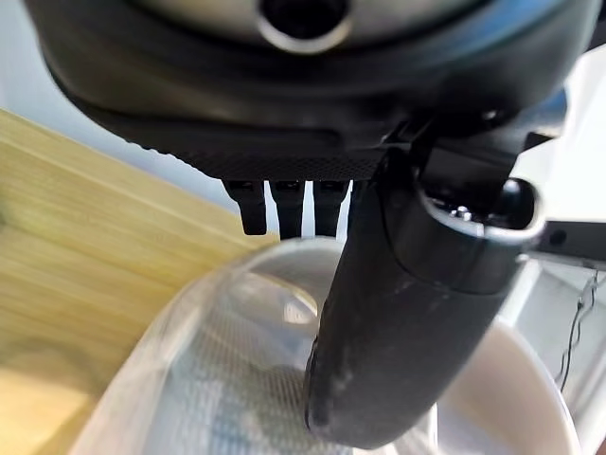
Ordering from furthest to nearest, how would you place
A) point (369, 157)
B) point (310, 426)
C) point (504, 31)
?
point (310, 426), point (369, 157), point (504, 31)

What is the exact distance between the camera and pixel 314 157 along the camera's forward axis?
7.1cm

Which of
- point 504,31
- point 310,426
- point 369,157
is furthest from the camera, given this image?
point 310,426

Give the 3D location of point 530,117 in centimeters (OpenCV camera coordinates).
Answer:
(3.6, -2.0, 4.8)

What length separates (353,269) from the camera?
0.06 metres

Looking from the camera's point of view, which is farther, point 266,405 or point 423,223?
point 266,405

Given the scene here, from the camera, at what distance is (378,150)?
0.205 feet

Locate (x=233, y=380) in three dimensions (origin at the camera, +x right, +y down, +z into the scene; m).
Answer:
(-0.036, 0.060, 0.121)

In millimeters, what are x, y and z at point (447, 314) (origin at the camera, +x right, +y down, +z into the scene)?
(26, 15, 57)

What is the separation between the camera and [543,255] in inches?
6.54

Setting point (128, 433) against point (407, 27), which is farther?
point (128, 433)

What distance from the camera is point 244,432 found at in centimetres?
10.8

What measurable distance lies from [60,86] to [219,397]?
0.364 ft

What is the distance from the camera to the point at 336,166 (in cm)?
7.2

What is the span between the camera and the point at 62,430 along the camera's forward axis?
12.3 cm

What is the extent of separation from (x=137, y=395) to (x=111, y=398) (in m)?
0.01

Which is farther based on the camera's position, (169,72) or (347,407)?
(347,407)

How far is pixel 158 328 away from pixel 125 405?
34mm

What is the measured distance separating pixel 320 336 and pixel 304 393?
0.03 metres

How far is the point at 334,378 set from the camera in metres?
0.08

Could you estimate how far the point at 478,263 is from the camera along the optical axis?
5.1cm
